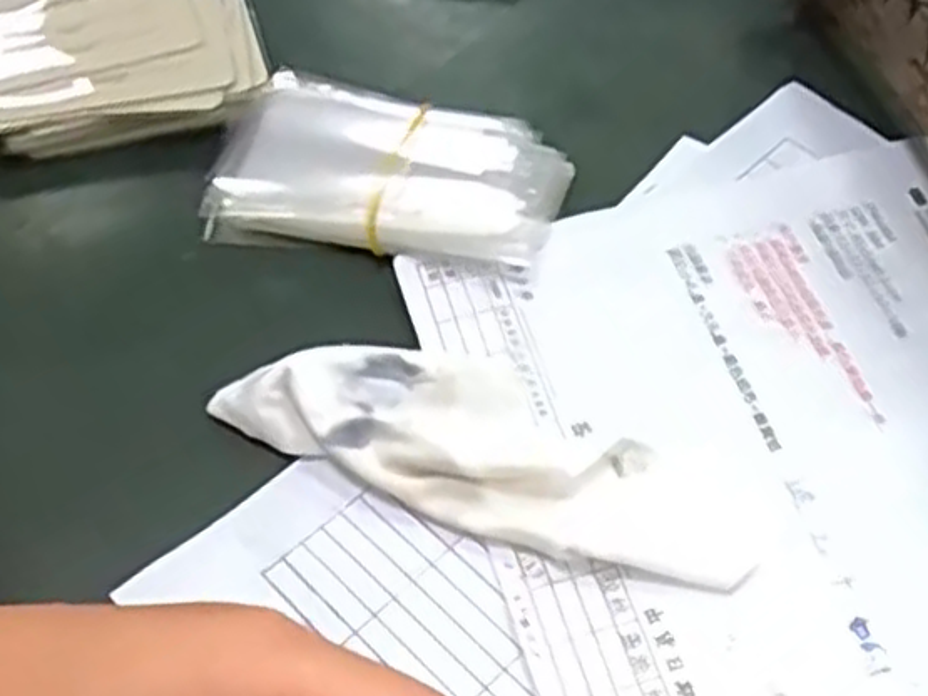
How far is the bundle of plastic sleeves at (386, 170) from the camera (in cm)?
35.2
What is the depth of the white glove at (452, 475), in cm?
29.9
